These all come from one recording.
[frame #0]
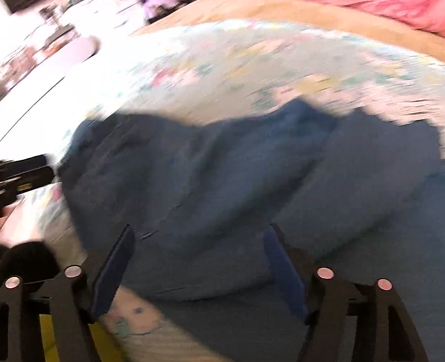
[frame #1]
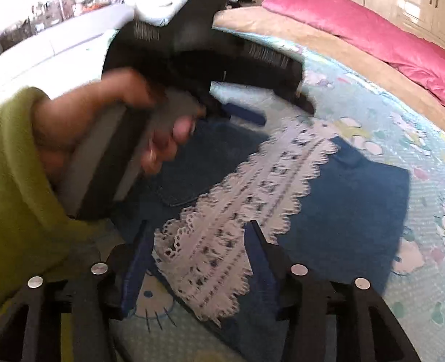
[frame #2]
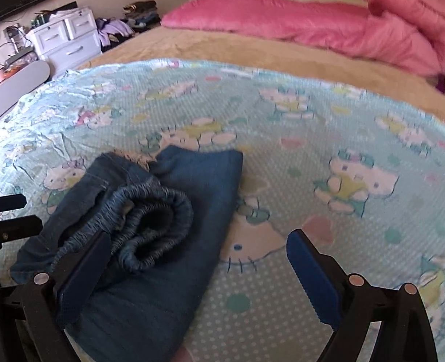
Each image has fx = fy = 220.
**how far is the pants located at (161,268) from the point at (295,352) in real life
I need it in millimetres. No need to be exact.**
128 mm.

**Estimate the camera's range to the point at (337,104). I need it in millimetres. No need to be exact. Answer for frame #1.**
335 mm.

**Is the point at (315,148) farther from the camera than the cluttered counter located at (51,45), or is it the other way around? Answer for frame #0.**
The cluttered counter located at (51,45).

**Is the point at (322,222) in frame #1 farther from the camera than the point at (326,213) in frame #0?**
Yes.

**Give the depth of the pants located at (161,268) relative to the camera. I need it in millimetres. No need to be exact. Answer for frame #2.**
171 mm.

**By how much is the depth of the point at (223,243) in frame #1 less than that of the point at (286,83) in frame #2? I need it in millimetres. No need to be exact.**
239 mm.

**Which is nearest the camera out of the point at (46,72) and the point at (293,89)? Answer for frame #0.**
The point at (293,89).

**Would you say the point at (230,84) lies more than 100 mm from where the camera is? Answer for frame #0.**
Yes.

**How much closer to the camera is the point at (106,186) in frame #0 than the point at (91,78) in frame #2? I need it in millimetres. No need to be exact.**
392 mm.

